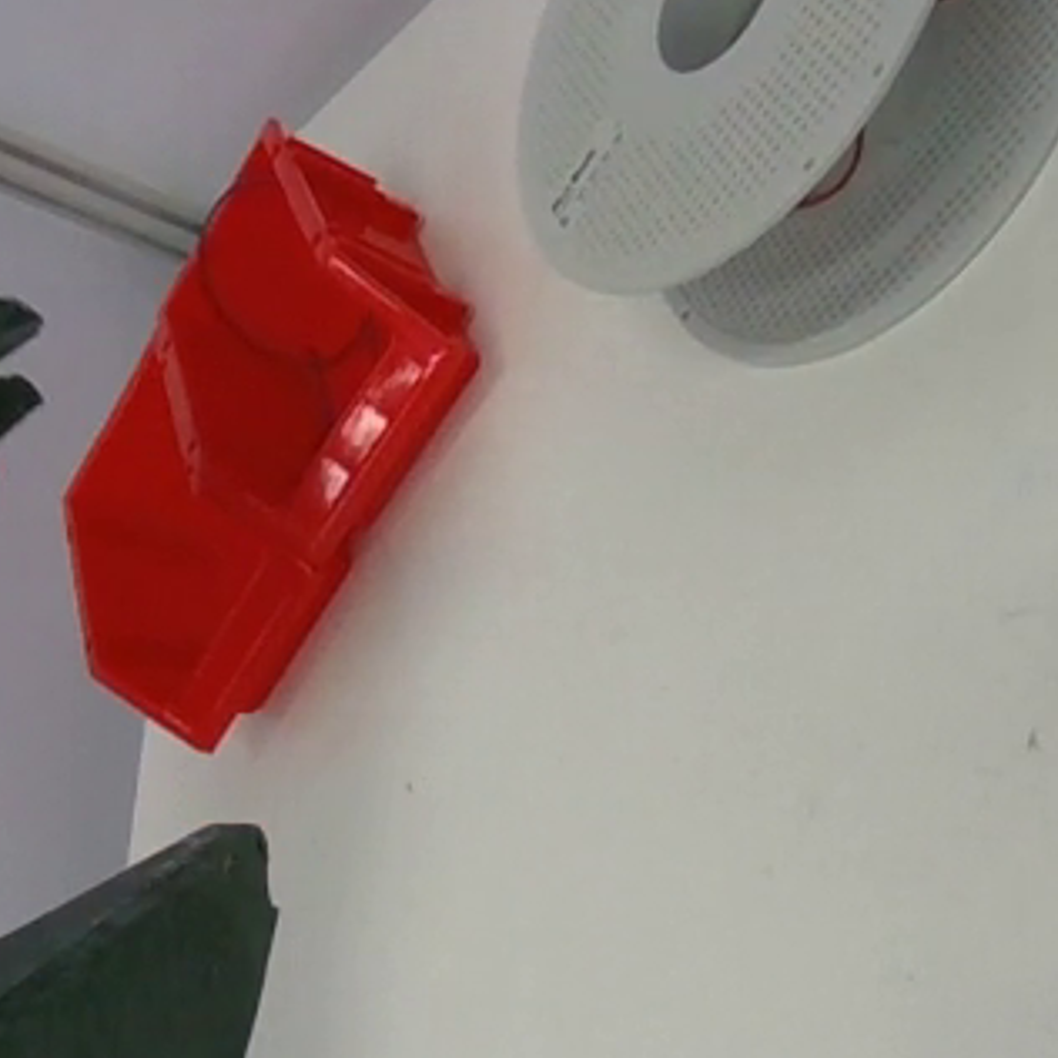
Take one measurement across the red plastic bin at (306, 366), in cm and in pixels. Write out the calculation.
True size: about 27.4 cm
Edge pixels: (106, 685), (401, 201)
Size in the image = sqrt((401 - 106)^2 + (685 - 201)^2) = 567 px
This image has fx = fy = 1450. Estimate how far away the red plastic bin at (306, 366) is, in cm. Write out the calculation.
Depth = focal length * true size / size in the image = 1450 * 27.4 / 567 = 70.1 cm
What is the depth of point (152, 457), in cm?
75.6
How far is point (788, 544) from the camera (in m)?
0.46
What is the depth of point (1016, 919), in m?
0.37
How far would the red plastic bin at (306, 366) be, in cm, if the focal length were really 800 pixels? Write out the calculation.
Depth = focal length * true size / size in the image = 800 * 27.4 / 567 = 38.7 cm
